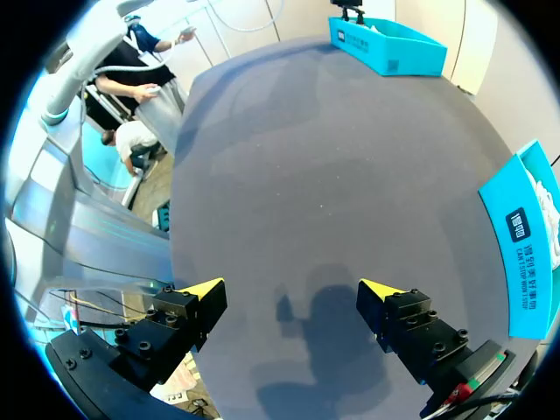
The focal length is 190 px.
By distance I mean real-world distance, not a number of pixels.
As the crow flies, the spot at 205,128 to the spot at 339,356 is 59.4 centimetres.
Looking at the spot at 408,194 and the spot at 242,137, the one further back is the spot at 242,137.
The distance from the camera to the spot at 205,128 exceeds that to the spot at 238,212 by 11.6 centimetres.
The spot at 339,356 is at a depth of 20.5 centimetres.
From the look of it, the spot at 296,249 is 27.3 centimetres from the camera.
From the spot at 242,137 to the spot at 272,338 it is 39.8 centimetres.
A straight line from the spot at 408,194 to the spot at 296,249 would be 20.7 centimetres long.
